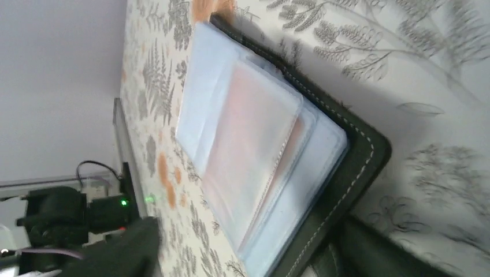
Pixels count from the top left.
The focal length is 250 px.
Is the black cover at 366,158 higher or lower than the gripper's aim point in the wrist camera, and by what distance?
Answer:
Up: 3.2 cm.
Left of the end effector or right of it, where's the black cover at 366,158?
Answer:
Right.
